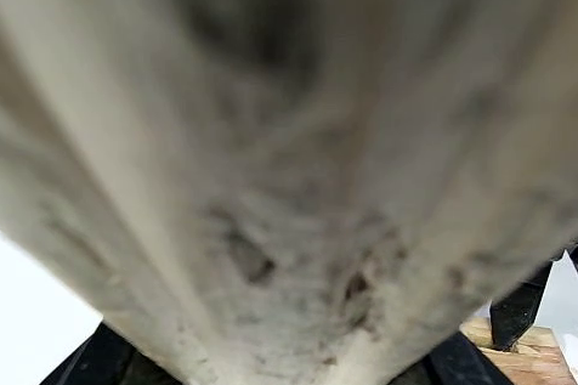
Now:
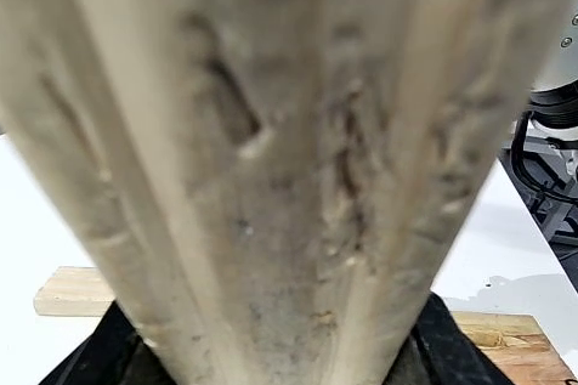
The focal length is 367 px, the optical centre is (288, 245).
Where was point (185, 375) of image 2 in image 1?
on the gripper
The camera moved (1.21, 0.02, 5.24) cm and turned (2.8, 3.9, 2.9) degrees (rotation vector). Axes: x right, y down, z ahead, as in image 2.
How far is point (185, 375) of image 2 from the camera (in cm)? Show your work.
Same point in image 1: it moves with the camera, so can't triangulate
Estimated depth ≈ 6.9 cm
